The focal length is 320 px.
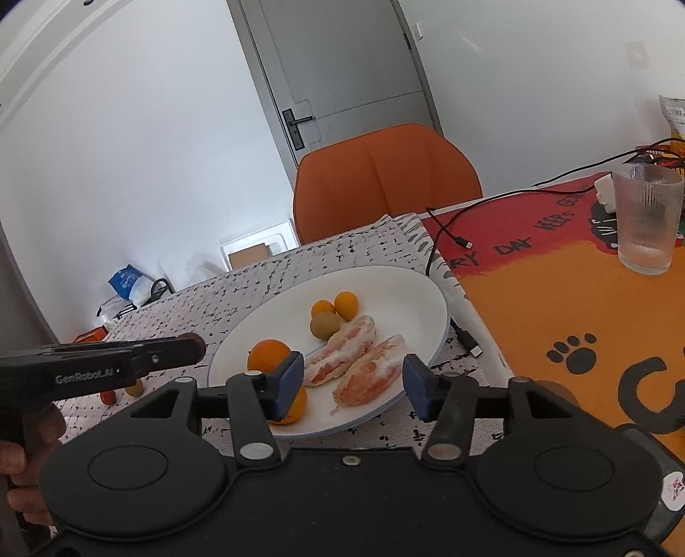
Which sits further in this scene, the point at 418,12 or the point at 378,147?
the point at 418,12

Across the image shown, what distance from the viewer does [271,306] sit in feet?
1.08

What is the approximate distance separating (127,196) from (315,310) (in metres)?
1.99

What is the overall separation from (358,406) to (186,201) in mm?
1856

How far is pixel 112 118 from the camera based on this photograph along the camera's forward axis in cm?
137.0

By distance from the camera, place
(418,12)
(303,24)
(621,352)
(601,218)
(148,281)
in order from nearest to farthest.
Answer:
(621,352) < (601,218) < (418,12) < (303,24) < (148,281)

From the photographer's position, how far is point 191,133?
1500 mm

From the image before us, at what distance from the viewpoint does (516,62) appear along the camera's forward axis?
68.6cm

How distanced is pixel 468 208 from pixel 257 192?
4.707ft

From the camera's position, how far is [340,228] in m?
0.77

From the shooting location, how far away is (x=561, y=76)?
1.770 ft

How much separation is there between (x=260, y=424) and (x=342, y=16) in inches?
74.69

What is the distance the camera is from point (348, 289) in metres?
0.33

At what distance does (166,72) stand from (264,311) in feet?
6.12

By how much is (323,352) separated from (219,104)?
1729 millimetres

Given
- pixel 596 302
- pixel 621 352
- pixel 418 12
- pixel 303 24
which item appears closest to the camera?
pixel 621 352

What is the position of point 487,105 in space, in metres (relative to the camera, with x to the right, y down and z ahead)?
(0.508, -0.670, 0.990)

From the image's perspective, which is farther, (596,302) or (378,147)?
(378,147)

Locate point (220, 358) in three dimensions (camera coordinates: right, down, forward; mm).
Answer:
(-118, 67, 264)

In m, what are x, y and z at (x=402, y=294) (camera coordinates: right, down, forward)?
(0.045, 0.010, 0.285)

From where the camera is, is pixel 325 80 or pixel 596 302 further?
pixel 325 80

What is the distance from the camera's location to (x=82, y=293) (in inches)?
72.38

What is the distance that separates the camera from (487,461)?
0.05 metres
